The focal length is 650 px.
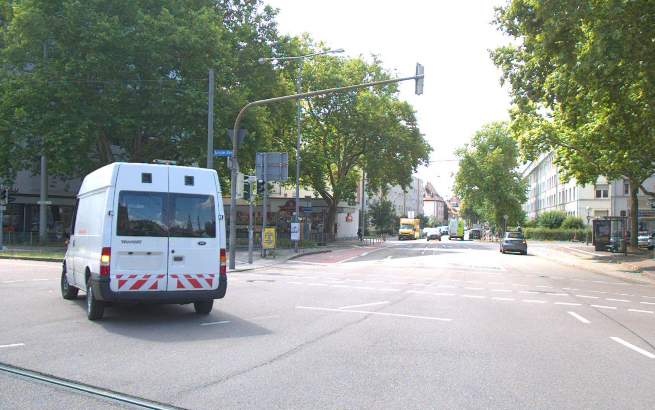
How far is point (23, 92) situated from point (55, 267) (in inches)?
629

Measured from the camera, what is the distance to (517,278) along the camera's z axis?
62.9 feet

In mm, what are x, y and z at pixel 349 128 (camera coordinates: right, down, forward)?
(1973, -6474, 58018)

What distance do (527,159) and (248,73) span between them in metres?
19.3

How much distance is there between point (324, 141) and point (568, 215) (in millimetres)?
30618

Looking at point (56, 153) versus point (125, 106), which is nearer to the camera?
point (56, 153)

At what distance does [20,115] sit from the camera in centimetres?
3546

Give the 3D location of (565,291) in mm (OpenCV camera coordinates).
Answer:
(5712, 1975, 15380)

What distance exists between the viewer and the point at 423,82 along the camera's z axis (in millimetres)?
19139

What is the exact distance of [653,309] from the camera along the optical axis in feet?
40.2

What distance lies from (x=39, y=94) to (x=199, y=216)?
28992mm

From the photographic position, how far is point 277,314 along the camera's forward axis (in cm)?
1092

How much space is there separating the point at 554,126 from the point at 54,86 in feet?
95.8

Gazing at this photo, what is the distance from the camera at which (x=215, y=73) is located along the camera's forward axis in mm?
36457

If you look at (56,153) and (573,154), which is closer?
(56,153)

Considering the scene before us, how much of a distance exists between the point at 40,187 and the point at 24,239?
838 centimetres

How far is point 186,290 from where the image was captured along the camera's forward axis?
31.5ft

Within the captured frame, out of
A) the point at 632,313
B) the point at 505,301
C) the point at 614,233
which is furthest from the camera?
the point at 614,233

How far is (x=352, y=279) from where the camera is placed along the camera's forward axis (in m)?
18.1

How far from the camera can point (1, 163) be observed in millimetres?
42449

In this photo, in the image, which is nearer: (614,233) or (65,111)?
(65,111)

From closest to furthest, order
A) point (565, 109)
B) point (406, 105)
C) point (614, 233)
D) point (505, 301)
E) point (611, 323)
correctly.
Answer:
point (611, 323) → point (505, 301) → point (565, 109) → point (614, 233) → point (406, 105)

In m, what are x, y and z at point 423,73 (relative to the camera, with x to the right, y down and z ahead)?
(2.82, -3.69, 19.12)
